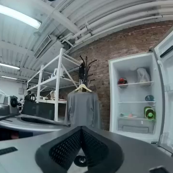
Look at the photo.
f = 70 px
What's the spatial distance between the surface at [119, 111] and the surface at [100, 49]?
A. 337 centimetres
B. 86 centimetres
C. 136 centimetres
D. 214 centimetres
C
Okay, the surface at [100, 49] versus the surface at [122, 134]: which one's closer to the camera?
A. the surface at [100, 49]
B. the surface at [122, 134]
B
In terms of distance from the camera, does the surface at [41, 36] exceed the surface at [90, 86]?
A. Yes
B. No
A
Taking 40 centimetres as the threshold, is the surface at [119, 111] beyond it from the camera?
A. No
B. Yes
B
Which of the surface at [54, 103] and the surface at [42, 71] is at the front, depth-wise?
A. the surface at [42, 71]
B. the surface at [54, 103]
B
